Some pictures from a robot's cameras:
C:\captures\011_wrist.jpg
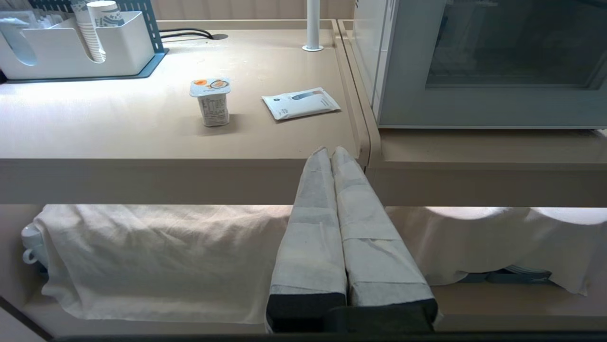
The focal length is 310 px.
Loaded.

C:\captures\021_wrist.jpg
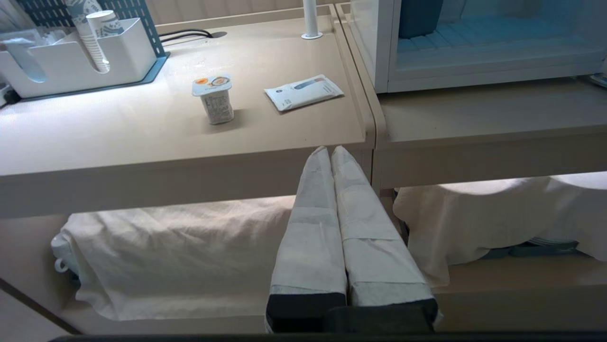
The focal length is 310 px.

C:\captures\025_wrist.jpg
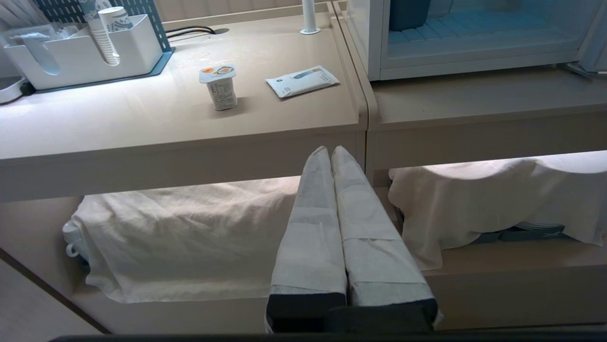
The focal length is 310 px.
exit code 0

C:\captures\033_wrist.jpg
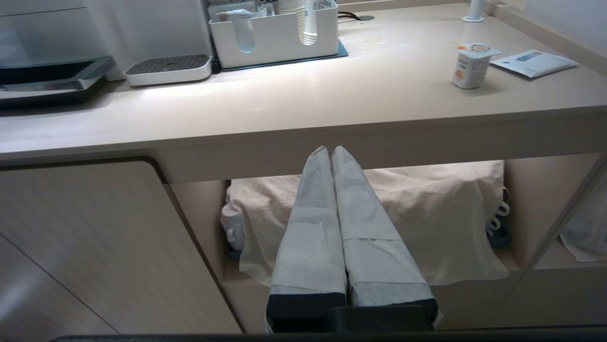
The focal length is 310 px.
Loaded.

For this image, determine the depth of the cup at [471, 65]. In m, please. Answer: about 0.528 metres
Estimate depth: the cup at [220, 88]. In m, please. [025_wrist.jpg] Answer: about 0.538 metres
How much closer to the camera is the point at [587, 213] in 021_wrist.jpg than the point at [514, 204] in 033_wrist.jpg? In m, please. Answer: 0.114 metres
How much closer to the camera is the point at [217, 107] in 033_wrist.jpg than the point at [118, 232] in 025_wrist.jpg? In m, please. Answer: 0.259 metres
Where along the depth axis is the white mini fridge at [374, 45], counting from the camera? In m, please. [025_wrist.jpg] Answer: about 0.516 metres
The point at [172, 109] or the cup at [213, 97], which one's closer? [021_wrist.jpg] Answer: the cup at [213, 97]
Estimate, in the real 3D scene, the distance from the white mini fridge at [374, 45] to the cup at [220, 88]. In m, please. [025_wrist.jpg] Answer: about 0.273 metres
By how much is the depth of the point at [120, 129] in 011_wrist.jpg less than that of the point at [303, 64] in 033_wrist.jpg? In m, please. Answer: 0.195 metres
